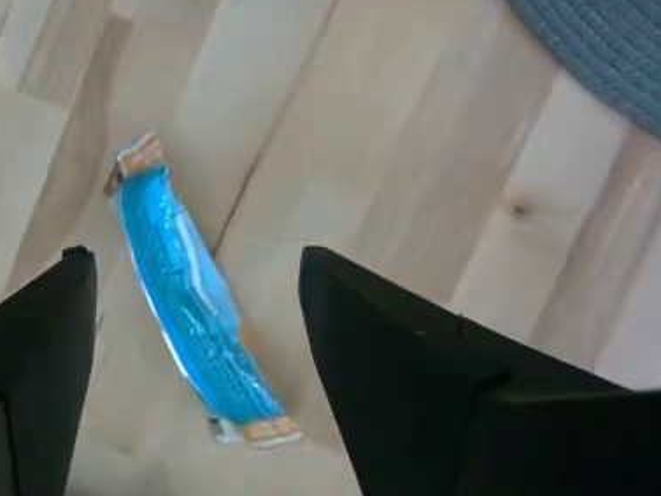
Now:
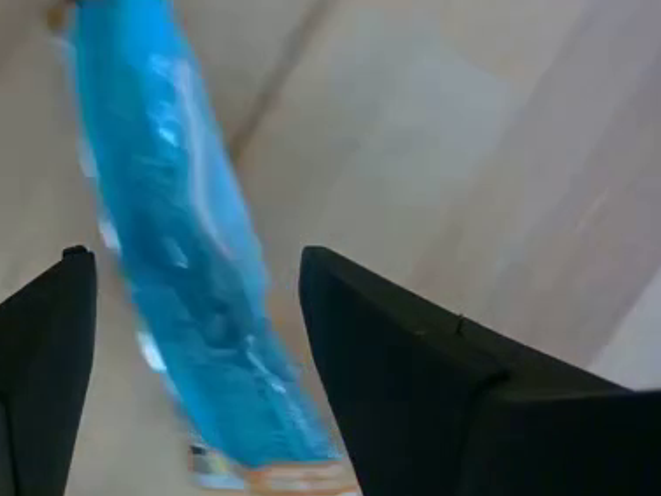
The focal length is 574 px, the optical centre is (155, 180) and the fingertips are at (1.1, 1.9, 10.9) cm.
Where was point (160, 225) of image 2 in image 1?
[177, 299]
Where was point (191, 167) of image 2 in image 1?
[191, 272]
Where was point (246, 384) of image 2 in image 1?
[231, 378]
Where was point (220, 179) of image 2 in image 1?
[206, 275]
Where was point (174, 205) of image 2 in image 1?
[184, 289]
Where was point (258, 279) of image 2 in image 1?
[233, 321]
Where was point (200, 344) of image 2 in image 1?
[205, 360]
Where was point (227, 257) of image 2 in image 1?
[214, 312]
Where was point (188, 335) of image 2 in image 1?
[198, 356]
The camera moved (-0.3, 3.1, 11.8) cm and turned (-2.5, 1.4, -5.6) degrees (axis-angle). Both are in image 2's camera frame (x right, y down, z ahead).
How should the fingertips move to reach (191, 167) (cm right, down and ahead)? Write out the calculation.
Same point in image 1: (191, 272)
Lens distortion: small
With the camera's turn undone = (191, 272) rotated by (2.5, -1.4, 5.6) degrees = (169, 249)
Parallax in y = 249 - 167 = 82 px
Pixels from centre = 249 - 180 = 69 px
Depth = (focal length · move down - pixels from centre · move ahead) / parallax = (574 · 3.1 - 69 · 11.8) / 82 = (1779.4 - 814.2) / 82 = 965.2 / 82 = 11.8 cm
Right of the camera = (x - centre x) · depth / focal length = (191 - 155) · 11.8 / 574 = 0.7 cm
Down from the camera = (y - centre y) · depth / focal length = (167 - 180) · 11.8 / 574 = -0.3 cm
From the fingertips = (right, down, depth) - fingertips = (0.7, -0.3, 11.8) - (1.1, 1.9, 10.9) = (-0.4, -2.2, 0.9) cm
Would closing now pinch that exact spot? no
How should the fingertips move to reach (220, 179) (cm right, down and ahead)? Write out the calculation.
Same point in image 1: (206, 275)
Lens distortion: small
With the camera's turn undone = (206, 275) rotated by (2.5, -1.4, 5.6) degrees = (183, 253)
Parallax in y = 253 - 179 = 74 px
Pixels from centre = 253 - 180 = 73 px
Depth = (focal length · move down - pixels from centre · move ahead) / parallax = (574 · 3.1 - 73 · 11.8) / 74 = (1779.4 - 861.4) / 74 = 918 / 74 = 12.4 cm
Right of the camera = (x - centre x) · depth / focal length = (220 - 155) · 12.4 / 574 = 1.4 cm
Down from the camera = (y - centre y) · depth / focal length = (179 - 180) · 12.4 / 574 = 0.0 cm
From the fingertips = (right, down, depth) - fingertips = (1.4, 0.0, 12.4) - (1.1, 1.9, 10.9) = (0.3, -1.9, 1.5) cm
Would closing now pinch that exact spot? no
